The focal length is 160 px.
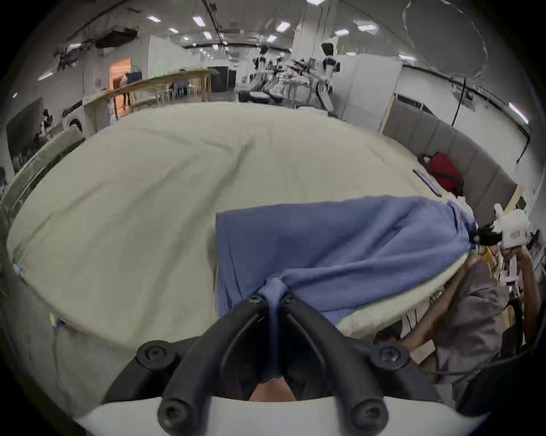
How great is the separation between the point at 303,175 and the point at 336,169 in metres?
0.09

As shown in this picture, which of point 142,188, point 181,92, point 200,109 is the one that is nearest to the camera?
point 142,188

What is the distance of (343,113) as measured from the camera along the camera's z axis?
2.72 meters

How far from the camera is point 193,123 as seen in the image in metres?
0.40

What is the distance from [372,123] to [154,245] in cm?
325.8

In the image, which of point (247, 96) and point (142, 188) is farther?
point (247, 96)

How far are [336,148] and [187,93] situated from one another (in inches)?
262.55

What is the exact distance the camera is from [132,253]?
0.363 feet

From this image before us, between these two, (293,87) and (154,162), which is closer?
(154,162)

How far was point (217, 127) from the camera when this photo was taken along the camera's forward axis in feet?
1.23

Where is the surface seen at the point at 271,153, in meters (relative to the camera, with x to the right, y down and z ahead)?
(-0.003, -0.119, 0.281)

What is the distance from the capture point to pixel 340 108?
107.67 inches

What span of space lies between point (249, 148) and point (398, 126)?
4.228 feet

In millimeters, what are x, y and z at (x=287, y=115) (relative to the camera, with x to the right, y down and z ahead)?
(66, -459, 625)

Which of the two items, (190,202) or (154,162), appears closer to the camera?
(190,202)

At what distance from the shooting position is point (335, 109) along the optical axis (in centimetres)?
287.3

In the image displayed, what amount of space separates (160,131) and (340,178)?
473 mm

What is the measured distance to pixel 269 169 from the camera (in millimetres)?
237

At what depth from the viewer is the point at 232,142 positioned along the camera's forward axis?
29.6cm

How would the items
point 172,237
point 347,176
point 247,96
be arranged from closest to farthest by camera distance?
point 172,237, point 347,176, point 247,96

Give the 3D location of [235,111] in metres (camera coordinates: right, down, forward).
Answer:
(-0.154, -0.442, 0.565)

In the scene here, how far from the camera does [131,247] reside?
0.376 ft

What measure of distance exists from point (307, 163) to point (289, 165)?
0.131 ft
